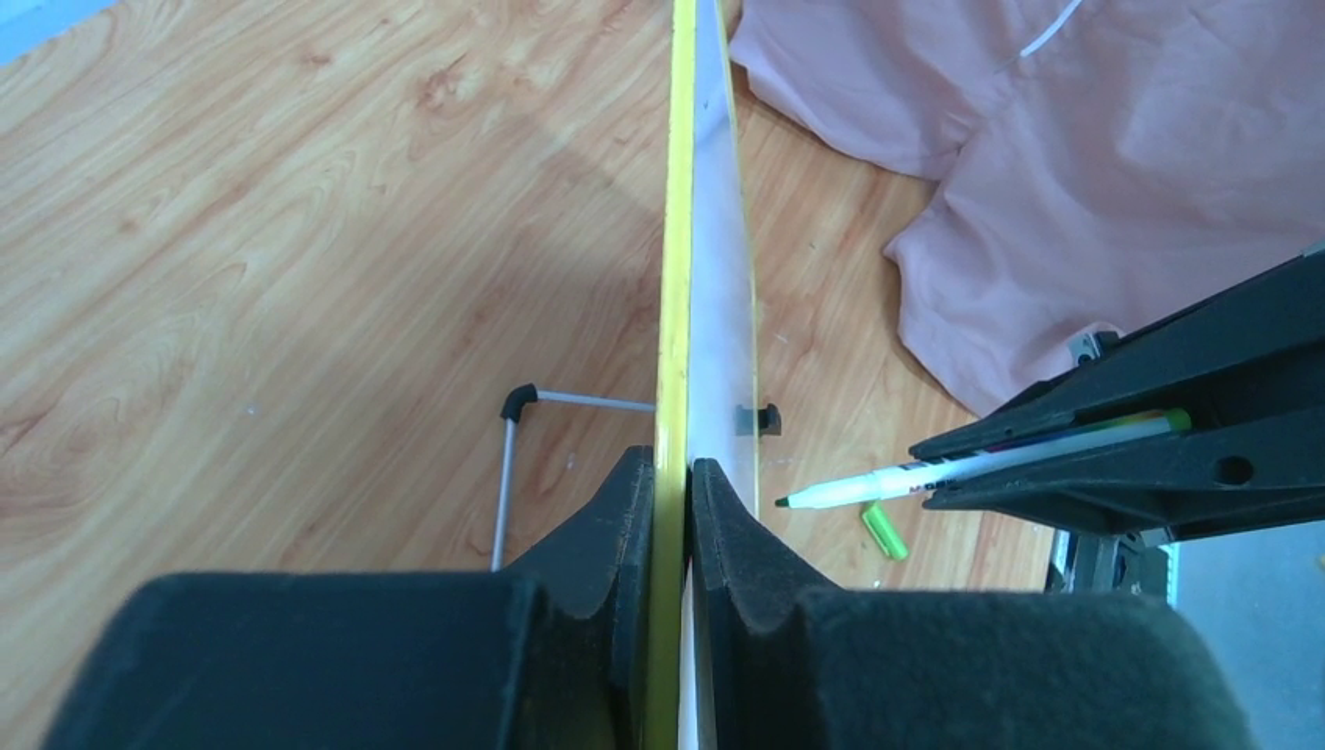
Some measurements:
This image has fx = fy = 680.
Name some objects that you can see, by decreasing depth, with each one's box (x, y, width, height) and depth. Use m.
pink cloth: [731, 0, 594, 416], 0.483 m
green marker cap: [861, 503, 48, 58], 0.449 m

